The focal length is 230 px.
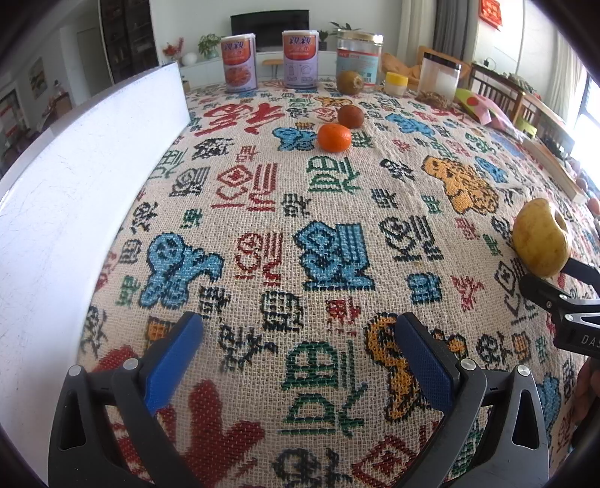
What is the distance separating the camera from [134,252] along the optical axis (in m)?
0.139

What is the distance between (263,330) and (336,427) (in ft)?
0.197

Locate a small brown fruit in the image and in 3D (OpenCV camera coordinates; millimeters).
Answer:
[350,115], at (61, -152, 229)

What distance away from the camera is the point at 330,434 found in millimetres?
79

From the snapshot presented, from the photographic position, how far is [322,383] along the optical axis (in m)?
0.094

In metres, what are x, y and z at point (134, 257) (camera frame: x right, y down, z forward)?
(-0.117, 0.006, 0.137)

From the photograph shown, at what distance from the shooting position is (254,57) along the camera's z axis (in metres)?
0.315

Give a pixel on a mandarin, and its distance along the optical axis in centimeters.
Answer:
[335,138], 19.3 centimeters

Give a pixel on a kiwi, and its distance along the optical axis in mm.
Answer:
(350, 83), 312 mm

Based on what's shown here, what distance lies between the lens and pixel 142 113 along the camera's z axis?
0.532ft

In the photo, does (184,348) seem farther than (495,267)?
No

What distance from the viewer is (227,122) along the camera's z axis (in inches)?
10.23

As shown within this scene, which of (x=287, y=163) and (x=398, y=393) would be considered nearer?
(x=398, y=393)

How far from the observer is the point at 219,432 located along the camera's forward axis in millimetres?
78

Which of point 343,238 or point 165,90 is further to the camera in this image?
point 165,90

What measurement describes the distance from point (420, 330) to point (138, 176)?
0.810ft

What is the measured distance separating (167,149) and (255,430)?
28.1 centimetres

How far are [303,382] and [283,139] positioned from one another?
21.9cm

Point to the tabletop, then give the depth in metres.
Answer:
(330,240), 0.144 metres

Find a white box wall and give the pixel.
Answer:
[75,195]

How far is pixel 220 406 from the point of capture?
86 millimetres

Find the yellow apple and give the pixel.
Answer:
[540,240]

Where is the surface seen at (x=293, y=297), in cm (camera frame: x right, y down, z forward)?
(-0.2, 2.6, 12.1)
